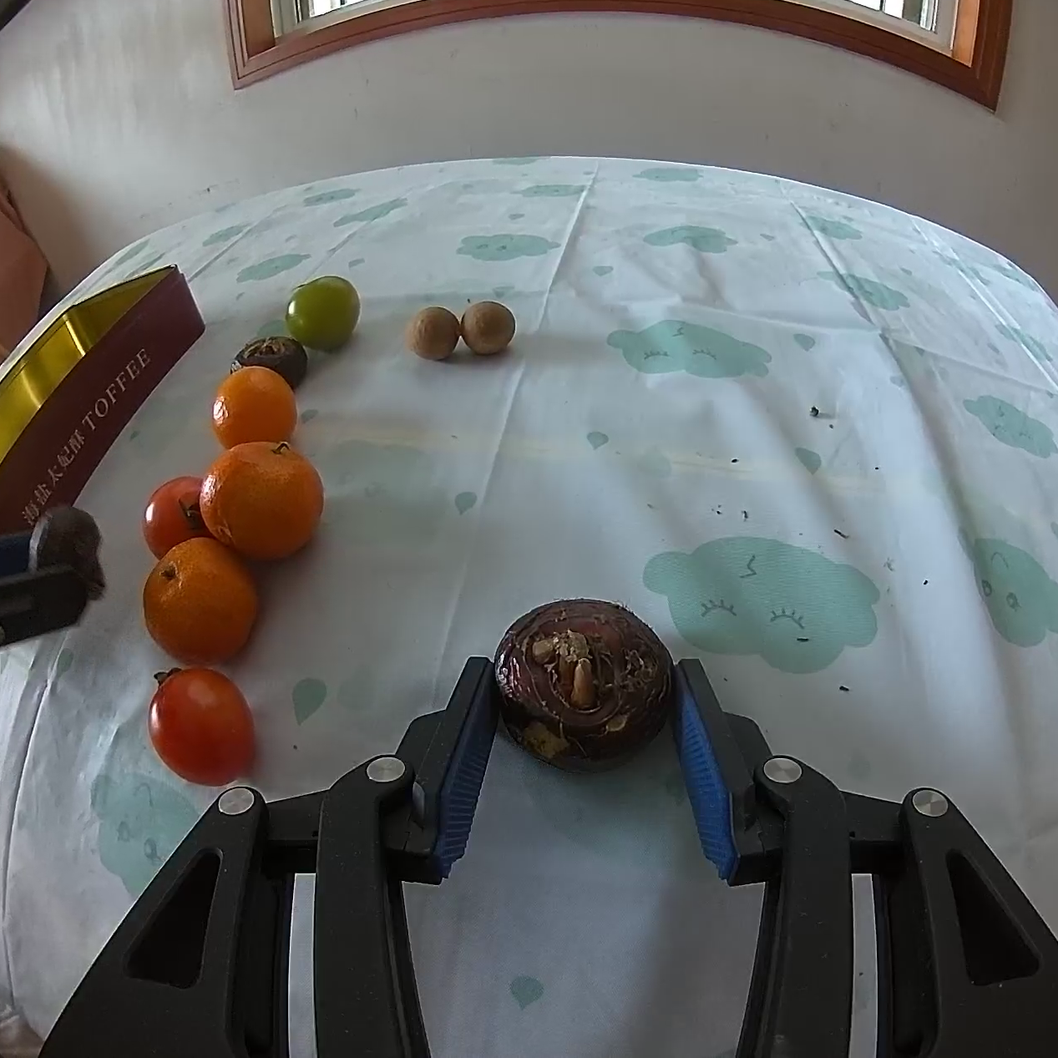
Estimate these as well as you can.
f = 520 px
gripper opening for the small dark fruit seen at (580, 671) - 37 millimeters
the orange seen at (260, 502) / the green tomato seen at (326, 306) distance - 121 millimeters
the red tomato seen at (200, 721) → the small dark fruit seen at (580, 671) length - 91 millimeters
